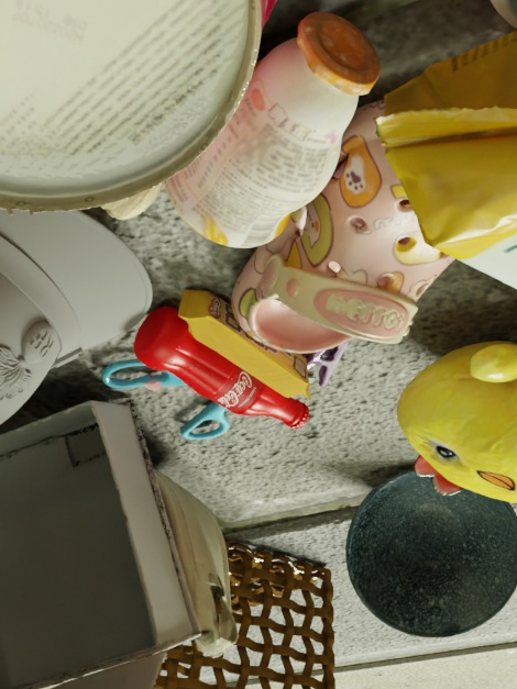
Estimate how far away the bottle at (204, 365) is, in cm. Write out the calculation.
Edges: (148, 314), (301, 427)
Physical span ~ 11.3 cm
Span in pixels = sqrt((301 - 148)**2 + (427 - 314)**2) = 190 px
Focal length ~ 1010 px
Distance = focal length * physical span / span in pixels = 1010 * 11.3 / 190 = 60.1 cm
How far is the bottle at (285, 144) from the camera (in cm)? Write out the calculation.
Edges: (360, 31), (201, 236)
Physical span ~ 10.8 cm
Span in pixels = sqrt((360 - 201)**2 + (236 - 31)**2) = 259 px
Distance = focal length * physical span / span in pixels = 1010 * 10.8 / 259 = 42.1 cm
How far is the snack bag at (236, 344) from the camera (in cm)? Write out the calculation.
Edges: (180, 299), (309, 385)
Physical span ~ 8.9 cm
Span in pixels = sqrt((309 - 180)**2 + (385 - 299)**2) = 155 px
Distance = focal length * physical span / span in pixels = 1010 * 8.9 / 155 = 58.0 cm
